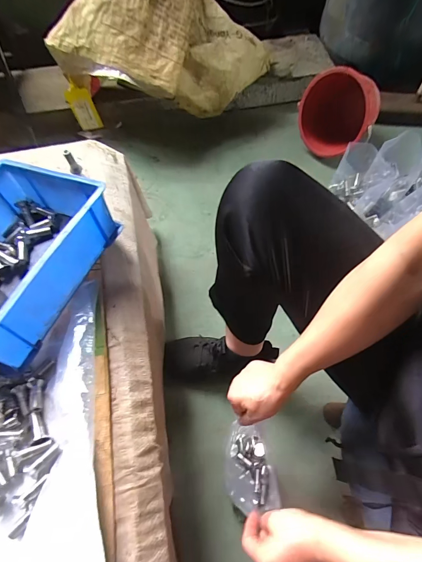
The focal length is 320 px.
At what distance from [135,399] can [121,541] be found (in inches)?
5.64

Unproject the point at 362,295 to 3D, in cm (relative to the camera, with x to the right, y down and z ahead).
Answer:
(15.3, 1.7, 32.1)

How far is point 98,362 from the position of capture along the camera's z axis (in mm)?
383

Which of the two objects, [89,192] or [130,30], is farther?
[130,30]

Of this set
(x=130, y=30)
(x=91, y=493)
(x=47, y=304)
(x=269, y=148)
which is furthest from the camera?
(x=269, y=148)

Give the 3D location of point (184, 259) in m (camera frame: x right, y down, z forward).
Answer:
(-0.064, -0.047, 0.827)

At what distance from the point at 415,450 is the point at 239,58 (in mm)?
1009

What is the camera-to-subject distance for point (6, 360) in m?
0.344

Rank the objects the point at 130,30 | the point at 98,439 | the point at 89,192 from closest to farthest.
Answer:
the point at 98,439, the point at 89,192, the point at 130,30

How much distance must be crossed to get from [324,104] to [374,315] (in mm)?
823

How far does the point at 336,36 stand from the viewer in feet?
3.633

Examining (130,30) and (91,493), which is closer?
(91,493)

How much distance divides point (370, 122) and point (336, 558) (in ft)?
3.648

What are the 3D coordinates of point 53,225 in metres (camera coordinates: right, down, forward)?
(-0.219, -0.072, 0.473)

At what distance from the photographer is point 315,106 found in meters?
0.958

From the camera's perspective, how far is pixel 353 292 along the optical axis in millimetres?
330

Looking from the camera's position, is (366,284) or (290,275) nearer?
(366,284)

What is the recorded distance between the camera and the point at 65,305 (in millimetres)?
408

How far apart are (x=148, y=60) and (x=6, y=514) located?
88.4cm

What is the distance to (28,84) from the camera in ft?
3.171

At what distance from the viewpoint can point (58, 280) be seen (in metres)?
0.387

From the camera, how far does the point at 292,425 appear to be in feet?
1.994

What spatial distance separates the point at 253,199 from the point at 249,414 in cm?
26.8
